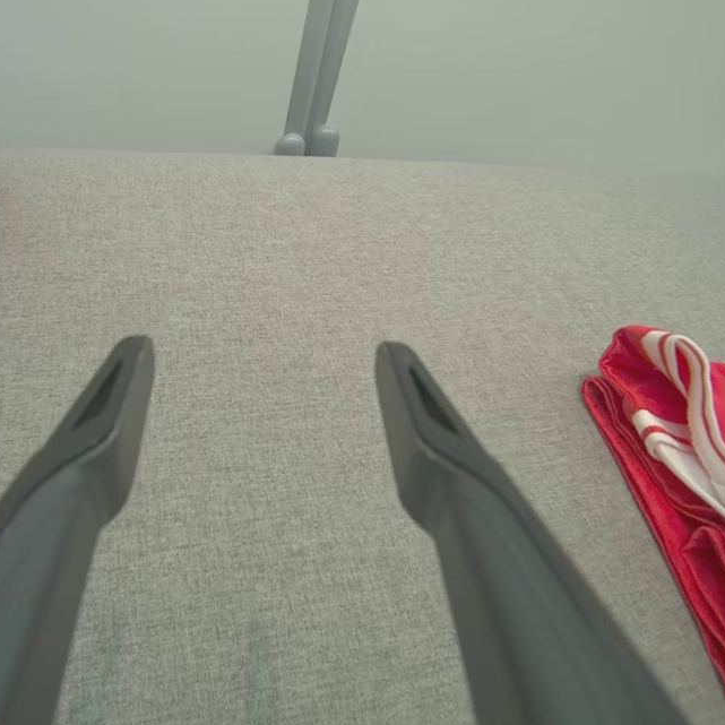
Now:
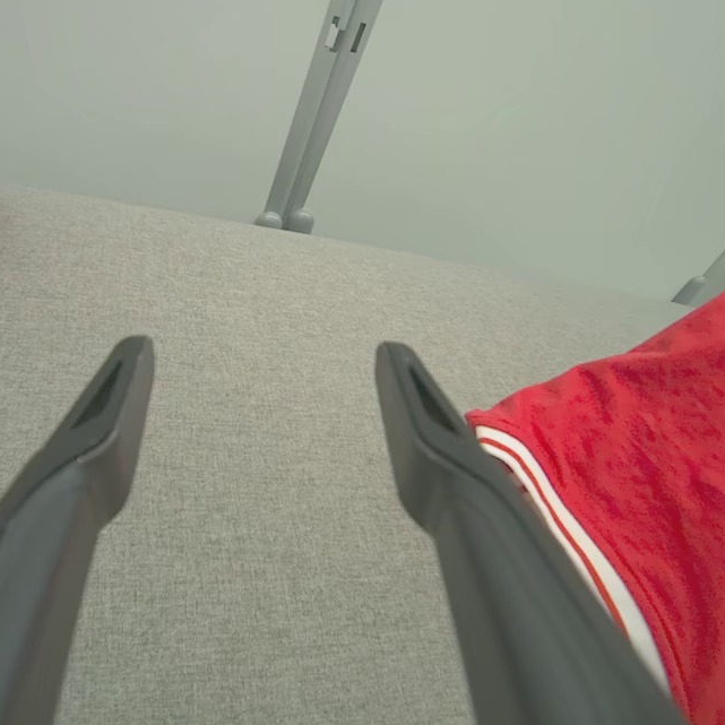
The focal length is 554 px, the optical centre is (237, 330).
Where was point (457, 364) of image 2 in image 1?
[537, 294]
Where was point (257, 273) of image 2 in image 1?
[294, 215]
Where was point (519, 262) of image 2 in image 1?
[568, 153]
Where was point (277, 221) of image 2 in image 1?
[300, 143]
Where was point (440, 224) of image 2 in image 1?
[478, 121]
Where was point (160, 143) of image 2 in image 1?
[160, 73]
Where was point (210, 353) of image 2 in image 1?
[257, 322]
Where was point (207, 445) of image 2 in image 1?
[271, 435]
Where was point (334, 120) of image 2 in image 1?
[351, 18]
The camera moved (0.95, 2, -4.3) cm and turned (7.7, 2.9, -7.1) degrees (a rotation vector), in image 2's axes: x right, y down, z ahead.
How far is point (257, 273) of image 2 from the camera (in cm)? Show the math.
Match in image 1: (294, 215)
Lens distortion: small
Corrected for the turn = (294, 215) rotated by (-7.7, -2.9, 7.1) degrees = (274, 297)
Disparity in y = 297 - 273 = 24 px
Pixels from centre = 297 - 330 = -33 px
Depth = (focal length * move down - pixels from centre * move ahead) / disparity = (554 * 2 - (-33) * (-4.3)) / 24 = (1108 - 141.9) / 24 = 966.1 / 24 = 40.3 cm
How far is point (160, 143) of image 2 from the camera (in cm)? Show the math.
Match in image 1: (160, 73)
Lens distortion: small
Corrected for the turn = (160, 73) rotated by (-7.7, -2.9, 7.1) degrees = (163, 148)
Disparity in y = 148 - 143 = 5 px, too small to triangulate
Estimated depth ~ 68.1 cm
